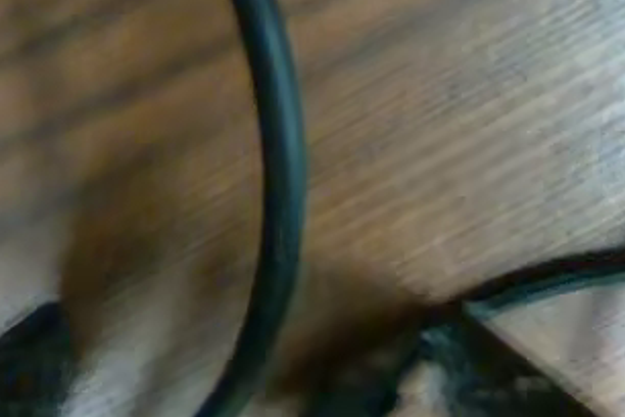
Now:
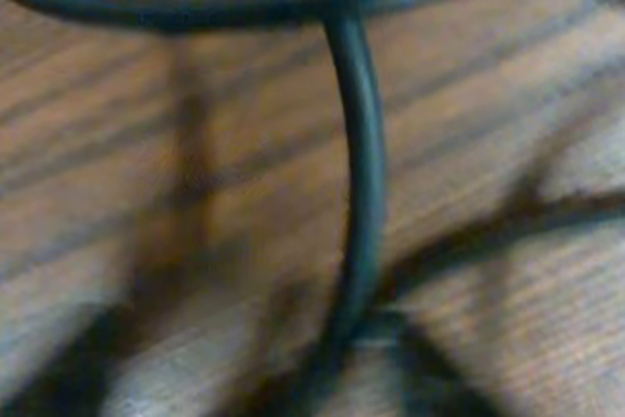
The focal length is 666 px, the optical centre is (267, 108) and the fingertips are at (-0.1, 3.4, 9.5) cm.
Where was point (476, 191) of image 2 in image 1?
[398, 94]
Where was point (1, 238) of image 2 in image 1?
out of view
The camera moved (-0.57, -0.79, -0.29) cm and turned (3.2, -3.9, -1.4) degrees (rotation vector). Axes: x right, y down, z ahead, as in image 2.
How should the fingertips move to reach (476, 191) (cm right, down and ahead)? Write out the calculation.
Match in image 1: (398, 94)
Lens distortion: small
Corrected for the turn = (398, 94) rotated by (-3.2, 3.9, 1.4) degrees = (446, 135)
Parallax in y = 135 − 191 = -56 px
Pixels from centre = 135 − 108 = 27 px
Depth = (focal length × move down − pixels from centre × move ahead) ÷ parallax = (666 × (-0.79) − 27 × (-0.29)) ÷ (-56) = (-526.14 − (-7.83)) ÷ (-56) = -518.31 ÷ (-56) = 9.3 cm
Right of the camera = (x − centre x) × depth ÷ focal length = (476 − 267) × 9.3 ÷ 666 = 2.9 cm
Down from the camera = (y − centre y) × depth ÷ focal length = (191 − 108) × 9.3 ÷ 666 = 1.2 cm
From the fingertips = (right, down, depth) − fingertips = (2.9, 1.2, 9.3) − (-0.1, 3.4, 9.5) = (3.0, -2.2, -0.2) cm
Is that point where the fingertips would close? no
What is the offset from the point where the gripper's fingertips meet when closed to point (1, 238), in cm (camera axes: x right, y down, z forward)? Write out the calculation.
Match in image 1: out of view, so can't triangulate
Depth ≈ 9.9 cm
Right of the camera = (x − centre x) × depth ÷ focal length = (1 − 267) × 9.9 ÷ 666 = -4.0 cm
Down from the camera = (y − centre y) × depth ÷ focal length = (238 − 108) × 9.9 ÷ 666 = 1.9 cm
From the fingertips = (right, down, depth) − fingertips = (-4.0, 1.9, 9.9) − (-0.1, 3.4, 9.5) = (-3.9, -1.5, 0.4) cm
Is that point where the fingertips would close? maybe
